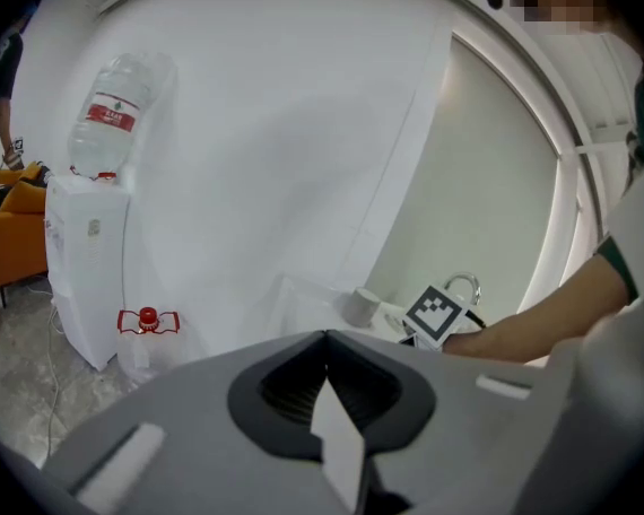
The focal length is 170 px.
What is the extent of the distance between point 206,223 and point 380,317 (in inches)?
25.66

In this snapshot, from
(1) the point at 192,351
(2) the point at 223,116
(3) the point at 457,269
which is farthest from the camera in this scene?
(3) the point at 457,269

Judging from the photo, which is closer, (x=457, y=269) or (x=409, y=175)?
(x=409, y=175)

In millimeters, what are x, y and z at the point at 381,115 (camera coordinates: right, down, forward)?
(192, -451, 429)

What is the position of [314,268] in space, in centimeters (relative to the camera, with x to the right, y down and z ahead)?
(-2.3, 3.4, 53.0)

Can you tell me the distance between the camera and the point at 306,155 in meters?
0.455

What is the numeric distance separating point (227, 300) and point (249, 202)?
0.348 metres

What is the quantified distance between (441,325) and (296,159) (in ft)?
1.693

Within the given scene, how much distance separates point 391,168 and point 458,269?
0.642 metres

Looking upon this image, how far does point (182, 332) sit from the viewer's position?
1.896 feet

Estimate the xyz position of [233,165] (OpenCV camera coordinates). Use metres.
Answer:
(-0.275, -0.285, 0.451)

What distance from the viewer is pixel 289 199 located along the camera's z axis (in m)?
0.482

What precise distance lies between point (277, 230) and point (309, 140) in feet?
0.958

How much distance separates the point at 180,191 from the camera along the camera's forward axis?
457 millimetres

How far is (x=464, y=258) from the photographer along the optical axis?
28.57 inches

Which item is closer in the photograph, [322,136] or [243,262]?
[322,136]

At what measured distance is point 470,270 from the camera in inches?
29.34

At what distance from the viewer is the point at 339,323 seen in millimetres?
443

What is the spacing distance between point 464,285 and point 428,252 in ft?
1.118

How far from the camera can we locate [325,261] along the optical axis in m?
0.526

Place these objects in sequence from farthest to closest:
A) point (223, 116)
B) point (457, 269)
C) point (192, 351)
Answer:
point (457, 269), point (192, 351), point (223, 116)

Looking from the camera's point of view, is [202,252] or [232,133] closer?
[232,133]

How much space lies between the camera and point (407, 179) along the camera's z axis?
18.78 inches
